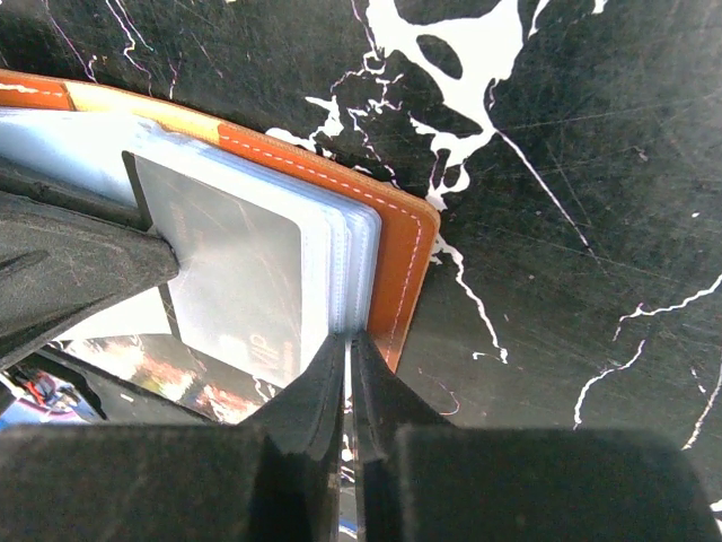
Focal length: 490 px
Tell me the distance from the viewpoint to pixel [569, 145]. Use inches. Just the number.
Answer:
3.5
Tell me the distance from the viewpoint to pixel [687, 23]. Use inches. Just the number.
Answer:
2.8
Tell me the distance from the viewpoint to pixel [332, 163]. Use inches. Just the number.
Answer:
4.5
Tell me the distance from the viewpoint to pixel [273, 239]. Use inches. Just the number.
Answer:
5.0
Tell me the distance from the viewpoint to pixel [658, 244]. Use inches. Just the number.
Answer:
3.8
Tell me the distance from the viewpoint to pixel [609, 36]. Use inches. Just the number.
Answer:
3.0
